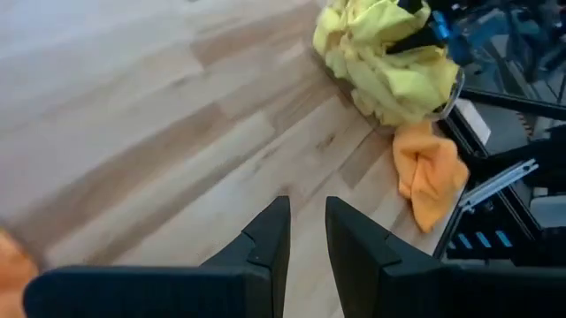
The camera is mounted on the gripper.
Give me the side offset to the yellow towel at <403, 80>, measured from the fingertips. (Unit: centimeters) right 16.1
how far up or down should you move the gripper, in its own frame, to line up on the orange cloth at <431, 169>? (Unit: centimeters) down 11.8
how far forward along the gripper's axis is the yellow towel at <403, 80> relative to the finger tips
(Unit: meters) 0.333
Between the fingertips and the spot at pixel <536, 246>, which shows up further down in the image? the spot at pixel <536, 246>
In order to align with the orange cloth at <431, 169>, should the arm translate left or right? right
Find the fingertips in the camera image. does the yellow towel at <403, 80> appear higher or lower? higher
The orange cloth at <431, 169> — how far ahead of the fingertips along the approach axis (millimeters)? 346
